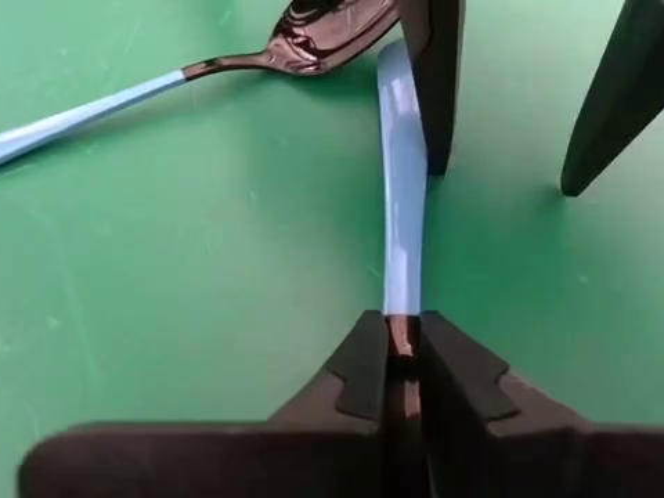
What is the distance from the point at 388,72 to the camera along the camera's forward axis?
0.121 meters

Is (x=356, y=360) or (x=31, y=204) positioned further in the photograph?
(x=31, y=204)

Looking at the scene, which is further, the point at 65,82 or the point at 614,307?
the point at 65,82

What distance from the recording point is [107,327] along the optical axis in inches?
3.75

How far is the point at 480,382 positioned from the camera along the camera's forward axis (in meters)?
0.068

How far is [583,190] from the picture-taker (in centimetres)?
10.4

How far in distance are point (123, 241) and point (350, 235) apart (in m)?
0.051

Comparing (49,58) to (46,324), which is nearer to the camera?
(46,324)

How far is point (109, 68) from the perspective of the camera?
12.4 centimetres

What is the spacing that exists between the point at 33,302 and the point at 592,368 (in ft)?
0.390

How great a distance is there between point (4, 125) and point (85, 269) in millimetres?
47

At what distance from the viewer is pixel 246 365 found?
92mm

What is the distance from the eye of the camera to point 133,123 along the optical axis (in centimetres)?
11.7

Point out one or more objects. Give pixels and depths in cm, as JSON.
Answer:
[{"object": "spoon", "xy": [314, 33], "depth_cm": 11.8}]

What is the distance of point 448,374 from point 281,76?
9.1 centimetres

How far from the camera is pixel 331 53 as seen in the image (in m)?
0.118

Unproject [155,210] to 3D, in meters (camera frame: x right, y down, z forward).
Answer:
(-0.041, -0.009, 0.106)

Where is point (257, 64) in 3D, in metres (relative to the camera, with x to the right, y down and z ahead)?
(-0.020, -0.049, 0.121)
